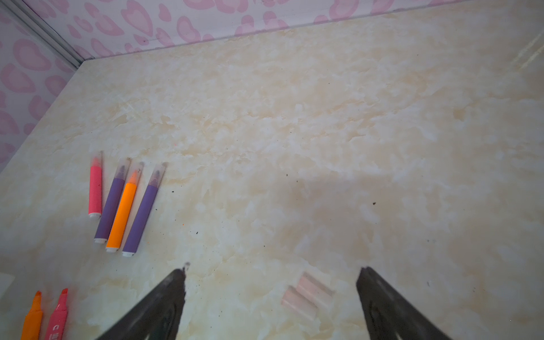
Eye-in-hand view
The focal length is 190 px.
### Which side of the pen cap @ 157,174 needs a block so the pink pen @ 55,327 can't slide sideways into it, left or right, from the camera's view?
left

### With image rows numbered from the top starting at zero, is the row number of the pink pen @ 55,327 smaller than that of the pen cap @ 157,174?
no

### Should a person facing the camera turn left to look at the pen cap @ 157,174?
no

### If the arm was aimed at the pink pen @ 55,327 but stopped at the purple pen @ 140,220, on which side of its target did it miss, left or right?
right

